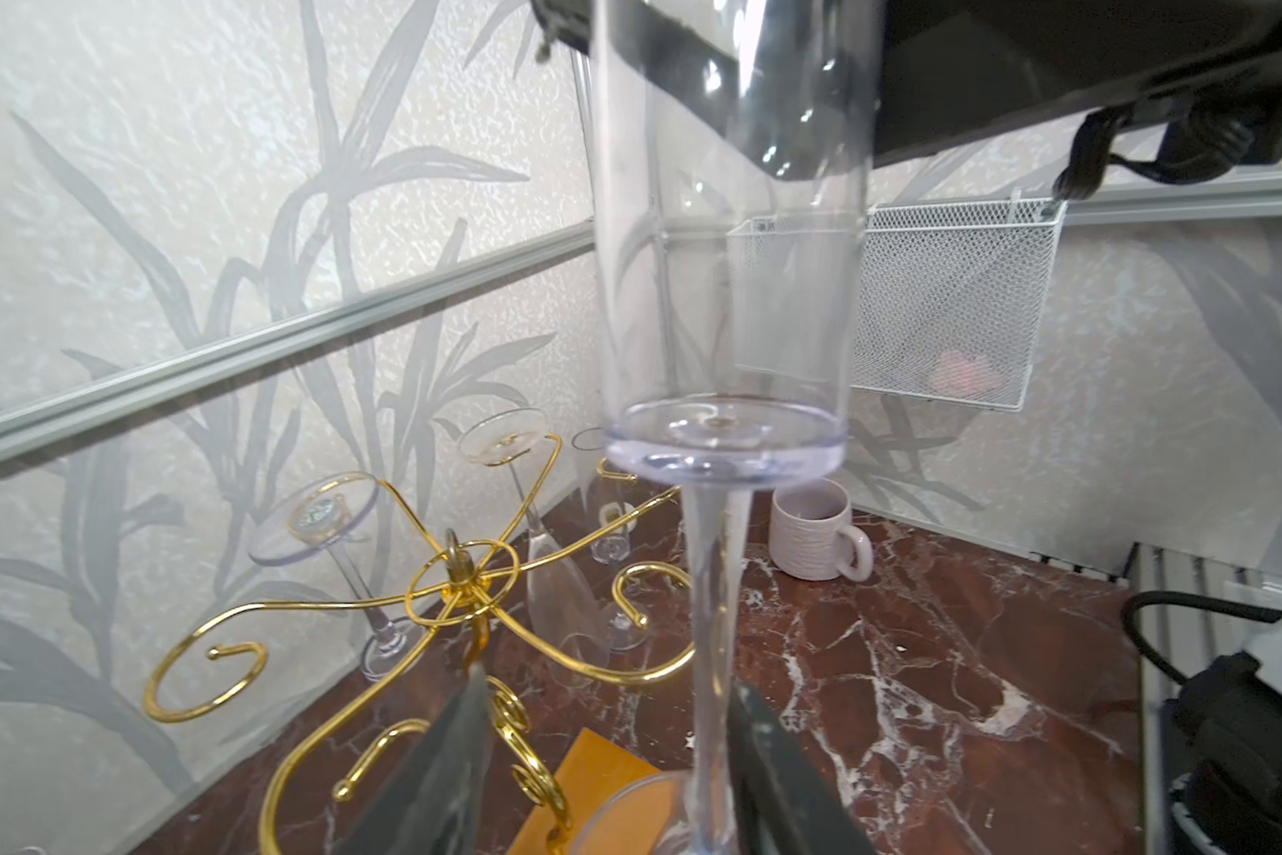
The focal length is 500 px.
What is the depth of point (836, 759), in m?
0.453
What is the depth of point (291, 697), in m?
0.622
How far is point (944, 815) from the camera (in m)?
0.404
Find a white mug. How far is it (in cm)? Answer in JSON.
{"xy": [815, 540], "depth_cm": 59.9}
